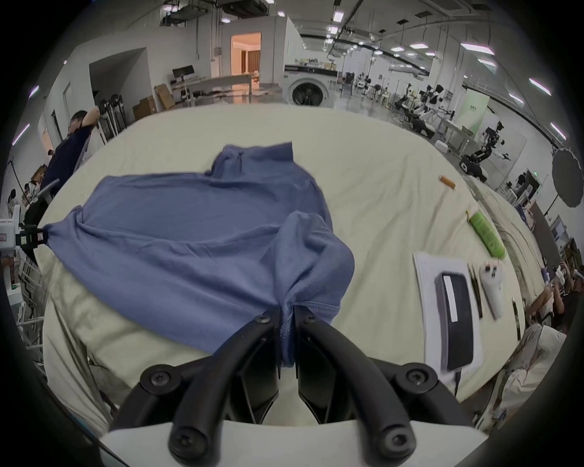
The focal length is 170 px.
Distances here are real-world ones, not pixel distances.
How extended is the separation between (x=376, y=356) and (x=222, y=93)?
21.668 ft

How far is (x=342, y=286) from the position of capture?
0.201m

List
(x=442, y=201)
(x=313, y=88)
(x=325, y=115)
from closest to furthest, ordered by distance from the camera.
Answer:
(x=442, y=201) < (x=325, y=115) < (x=313, y=88)

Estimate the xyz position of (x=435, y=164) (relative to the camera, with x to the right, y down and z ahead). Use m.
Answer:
(0.580, -0.283, 0.503)

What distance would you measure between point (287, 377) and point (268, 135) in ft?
1.790

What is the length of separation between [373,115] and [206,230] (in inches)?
194.03

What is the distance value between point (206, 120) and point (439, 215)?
85.9 cm

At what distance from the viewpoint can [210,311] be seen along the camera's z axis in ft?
0.633

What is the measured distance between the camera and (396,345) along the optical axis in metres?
0.163

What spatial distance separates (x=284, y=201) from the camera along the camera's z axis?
276 mm

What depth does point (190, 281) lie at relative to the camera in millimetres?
210

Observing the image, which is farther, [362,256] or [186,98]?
[186,98]

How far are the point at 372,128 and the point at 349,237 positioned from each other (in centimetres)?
63.9

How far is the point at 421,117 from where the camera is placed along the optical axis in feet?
9.237

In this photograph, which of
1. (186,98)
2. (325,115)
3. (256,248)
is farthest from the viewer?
(186,98)

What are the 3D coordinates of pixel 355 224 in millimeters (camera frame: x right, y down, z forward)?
(104, -16, 272)

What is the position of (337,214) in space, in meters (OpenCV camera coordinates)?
(0.076, -0.033, 0.281)

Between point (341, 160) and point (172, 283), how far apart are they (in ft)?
1.406

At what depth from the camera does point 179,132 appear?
0.491 metres

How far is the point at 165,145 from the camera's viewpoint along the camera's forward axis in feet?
1.399

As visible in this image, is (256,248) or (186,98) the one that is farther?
(186,98)

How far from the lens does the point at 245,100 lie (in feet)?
11.201
